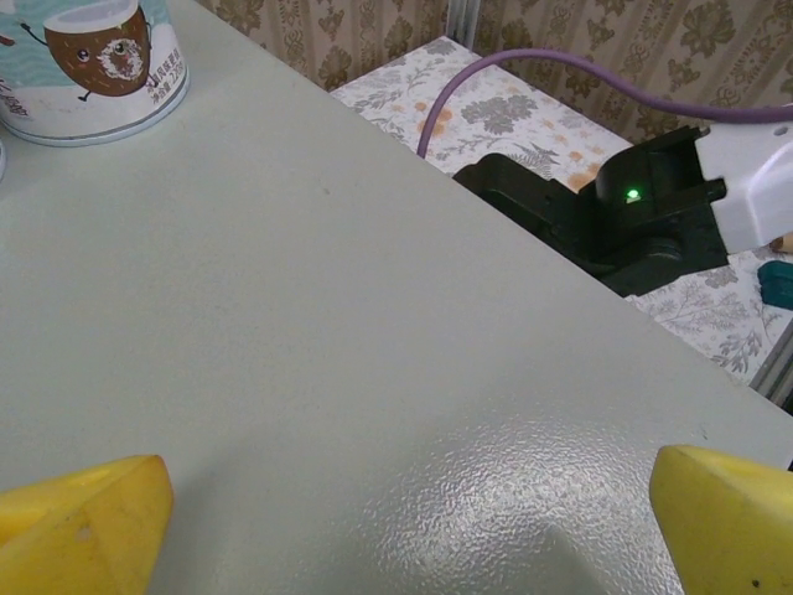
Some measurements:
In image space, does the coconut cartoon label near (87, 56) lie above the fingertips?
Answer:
Yes
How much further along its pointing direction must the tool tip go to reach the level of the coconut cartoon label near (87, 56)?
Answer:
Around 10.7 cm
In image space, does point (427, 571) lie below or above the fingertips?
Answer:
Below
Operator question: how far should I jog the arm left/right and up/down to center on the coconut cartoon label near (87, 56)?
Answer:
Left by 10.6 cm, up by 7.5 cm
